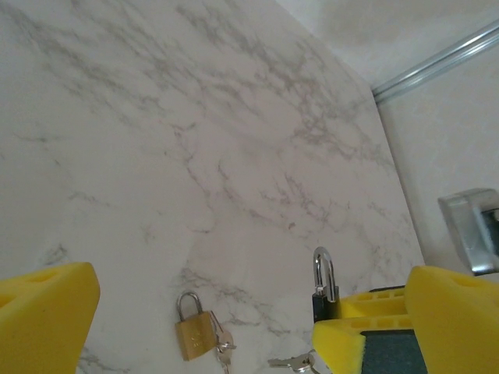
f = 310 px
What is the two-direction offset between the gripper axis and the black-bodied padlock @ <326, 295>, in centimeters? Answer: right by 4.6, down by 7.8
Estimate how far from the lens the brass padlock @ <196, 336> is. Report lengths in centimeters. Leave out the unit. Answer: 20.1
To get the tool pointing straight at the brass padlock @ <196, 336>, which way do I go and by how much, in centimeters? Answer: left by 3.6, down by 11.4
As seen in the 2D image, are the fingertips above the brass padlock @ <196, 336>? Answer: yes
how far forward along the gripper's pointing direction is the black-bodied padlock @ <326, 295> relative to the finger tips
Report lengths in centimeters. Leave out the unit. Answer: 6.2
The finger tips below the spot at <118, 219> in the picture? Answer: yes
